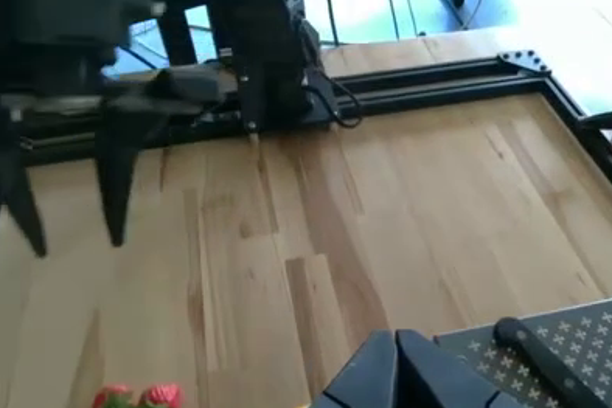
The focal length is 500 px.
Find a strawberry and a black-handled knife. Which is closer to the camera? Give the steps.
Strawberry: at (111, 405), depth ≈ 41.7 cm
Black-handled knife: at (514, 337), depth ≈ 31.8 cm
Compare the depths: 31.8 < 41.7
Closer to the camera: black-handled knife
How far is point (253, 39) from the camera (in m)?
0.580
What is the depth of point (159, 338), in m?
0.479
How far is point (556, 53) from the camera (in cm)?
238.2
